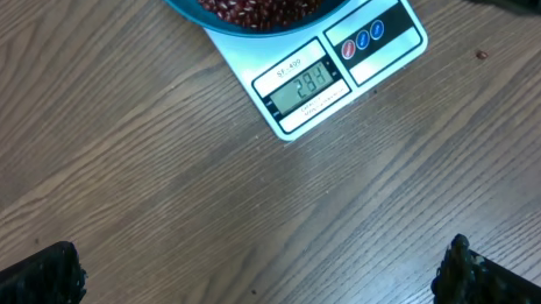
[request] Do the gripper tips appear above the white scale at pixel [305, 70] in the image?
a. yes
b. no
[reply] b. no
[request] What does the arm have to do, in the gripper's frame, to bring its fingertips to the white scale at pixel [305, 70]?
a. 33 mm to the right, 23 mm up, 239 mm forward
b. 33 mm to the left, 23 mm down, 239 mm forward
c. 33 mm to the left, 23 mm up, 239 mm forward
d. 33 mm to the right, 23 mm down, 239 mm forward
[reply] d. 33 mm to the right, 23 mm down, 239 mm forward
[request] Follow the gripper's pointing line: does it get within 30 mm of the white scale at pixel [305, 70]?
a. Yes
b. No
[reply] b. No
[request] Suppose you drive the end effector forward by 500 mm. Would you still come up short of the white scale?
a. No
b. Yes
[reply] a. No
